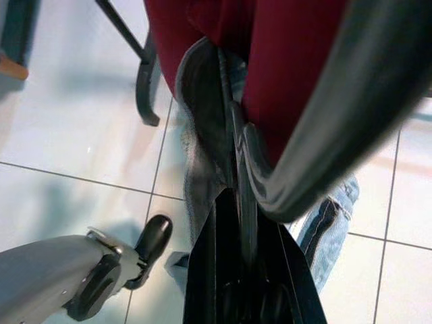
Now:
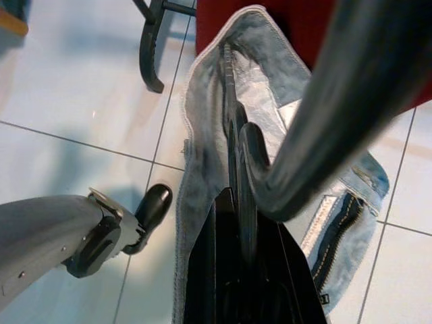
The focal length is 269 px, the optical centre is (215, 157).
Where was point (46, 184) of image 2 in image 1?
[44, 222]
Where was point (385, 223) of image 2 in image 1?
[385, 240]
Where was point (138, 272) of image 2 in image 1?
[140, 308]
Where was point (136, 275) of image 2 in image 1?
[138, 312]
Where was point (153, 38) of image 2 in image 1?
[148, 75]
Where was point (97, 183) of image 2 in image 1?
[96, 218]
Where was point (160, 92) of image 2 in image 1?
[156, 125]
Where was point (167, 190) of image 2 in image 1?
[167, 221]
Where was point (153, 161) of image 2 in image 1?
[152, 192]
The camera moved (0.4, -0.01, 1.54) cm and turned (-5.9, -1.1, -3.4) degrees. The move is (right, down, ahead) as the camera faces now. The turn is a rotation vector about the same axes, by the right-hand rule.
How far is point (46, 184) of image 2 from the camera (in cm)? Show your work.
Match in image 1: (44, 222)
Lens distortion: small
Without the rotation = (44, 222) rotated by (5.9, 1.1, 3.4) degrees = (51, 183)
Parallax in x = 51 - 46 = 5 px, too small to triangulate
Depth by eye: about 68.7 cm
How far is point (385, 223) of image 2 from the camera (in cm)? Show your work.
Match in image 1: (385, 240)
Lens distortion: small
Without the rotation = (385, 240) rotated by (5.9, 1.1, 3.4) degrees = (383, 221)
Parallax in x = 383 - 385 = -2 px, too small to triangulate
Depth by eye: about 62.5 cm
